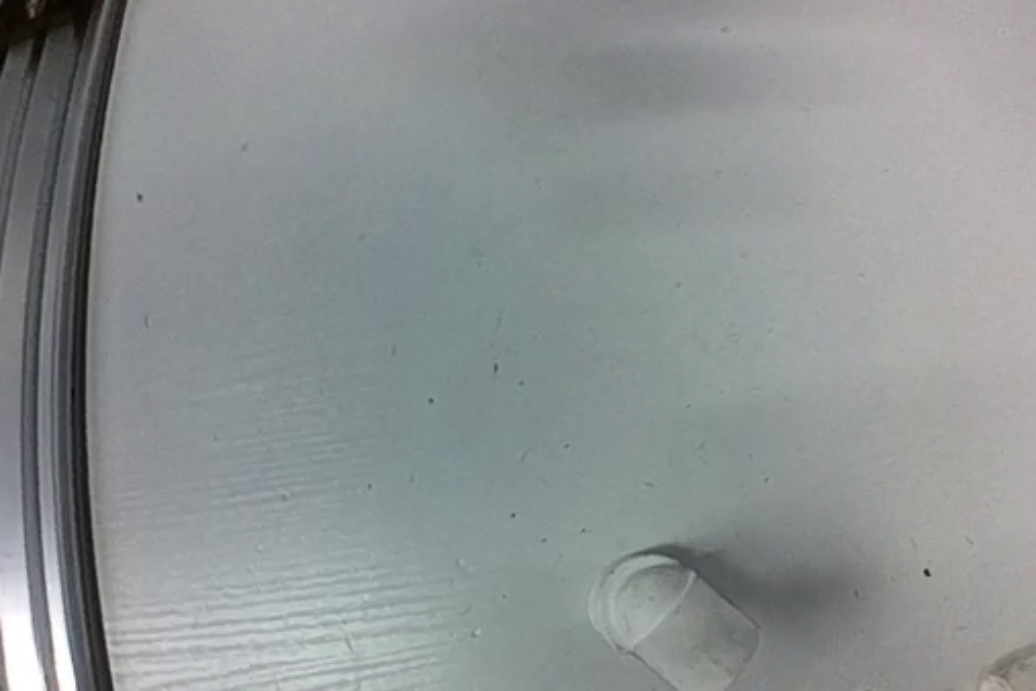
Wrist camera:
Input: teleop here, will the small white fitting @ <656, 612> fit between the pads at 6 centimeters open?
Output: Yes
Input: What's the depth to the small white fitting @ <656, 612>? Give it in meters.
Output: 0.205 meters
